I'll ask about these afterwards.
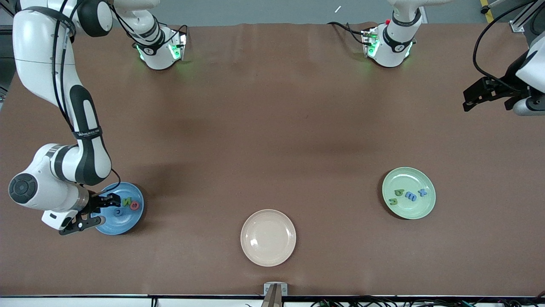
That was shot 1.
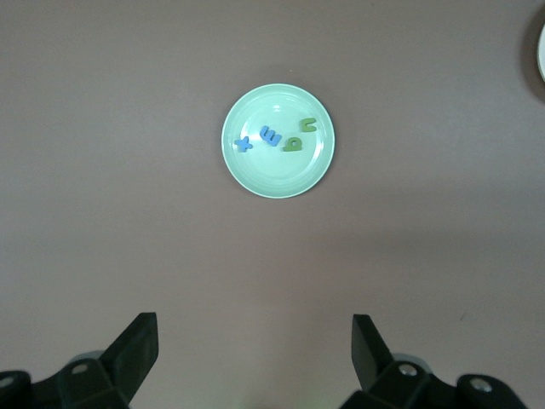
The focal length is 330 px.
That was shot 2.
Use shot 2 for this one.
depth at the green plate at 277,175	61.3 cm
